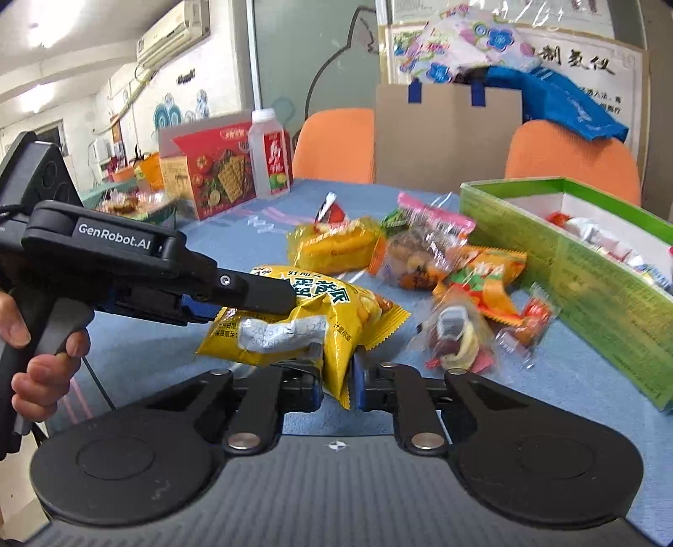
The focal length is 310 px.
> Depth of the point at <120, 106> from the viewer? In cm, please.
205.3
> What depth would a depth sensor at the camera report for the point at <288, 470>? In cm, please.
4.8
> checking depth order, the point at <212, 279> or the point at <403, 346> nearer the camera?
point at <212, 279>
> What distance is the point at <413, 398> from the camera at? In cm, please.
7.3
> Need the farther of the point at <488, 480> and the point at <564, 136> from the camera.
point at <564, 136>
